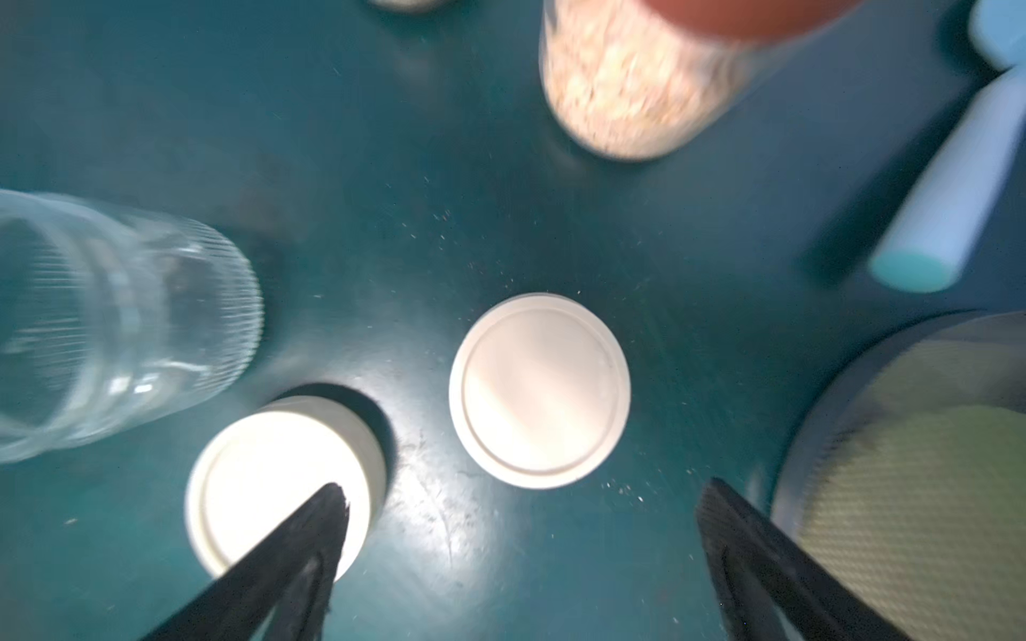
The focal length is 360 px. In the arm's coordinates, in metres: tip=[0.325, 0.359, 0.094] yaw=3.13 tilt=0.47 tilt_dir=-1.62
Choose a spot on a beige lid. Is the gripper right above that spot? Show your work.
Beige lid: at (538, 388)
Spot straight below the gripper: (513, 420)
Gap right in the picture ≈ 0.012 m
Gap up in the picture ≈ 0.014 m
Picture right, in the arm's axes = (cos(yaw), sin(yaw)) = (cos(3.13), sin(3.13)) = (-1.000, 0.012)
Picture up, in the arm's axes = (-sin(yaw), cos(yaw)) = (-0.012, -1.000)
Move = gap right × picture right + gap up × picture up = 0.012 × (-1.000, 0.012) + 0.014 × (-0.012, -1.000) = (-0.012, -0.014) m
Goal = tip + move = (0.325, 0.359) + (-0.012, -0.014) = (0.313, 0.345) m
Length of the move = √((-0.012)² + (-0.014)²) = 0.018 m
Lined up (within 0.02 m)? 0.018 < 0.02, so yes
